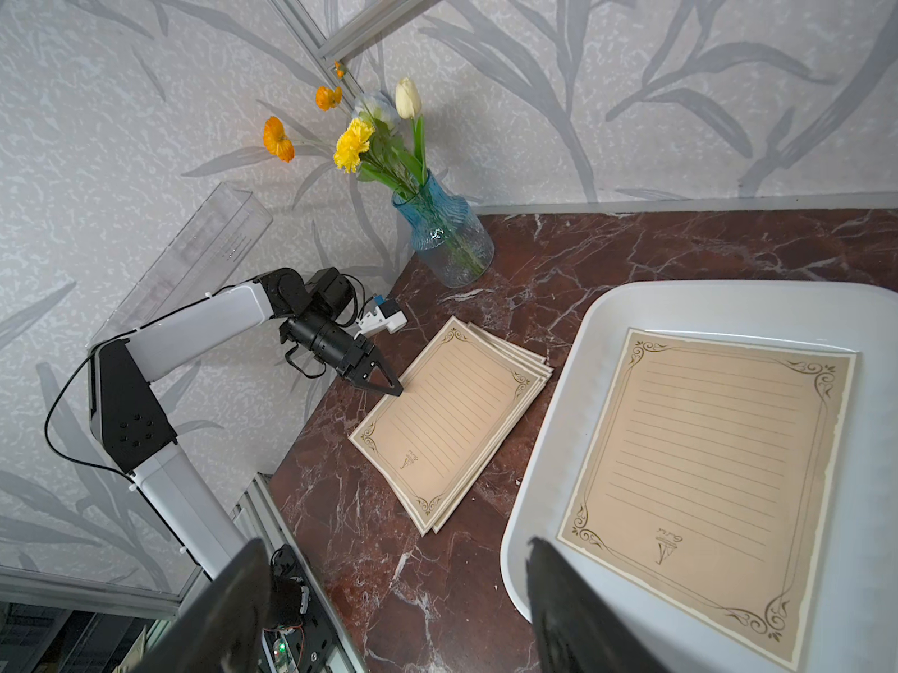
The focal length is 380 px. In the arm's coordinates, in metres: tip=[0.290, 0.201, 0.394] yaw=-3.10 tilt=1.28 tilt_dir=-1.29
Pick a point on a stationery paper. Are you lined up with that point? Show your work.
Stationery paper: pixel (700, 501)
Going straight down, the gripper lands at: (670, 662)
Gap right in the picture ~ 0.072 m
Gap up in the picture ~ 0.108 m
Picture right, in the arm's axes = (cos(yaw), sin(yaw)) = (cos(-3.10), sin(-3.10)) = (-0.999, -0.042)
Picture up, in the arm's axes = (-sin(yaw), cos(yaw)) = (0.042, -0.999)
Move = gap right * picture right + gap up * picture up = 0.072 * (-0.999, -0.042) + 0.108 * (0.042, -0.999) = (-0.067, -0.111) m
Goal = tip + move = (0.290, 0.201) + (-0.067, -0.111) = (0.223, 0.090) m
Distance to move = sqrt((-0.067)**2 + (-0.111)**2) = 0.130 m
Lined up (within 0.02 m)? 0.130 >= 0.02, so no
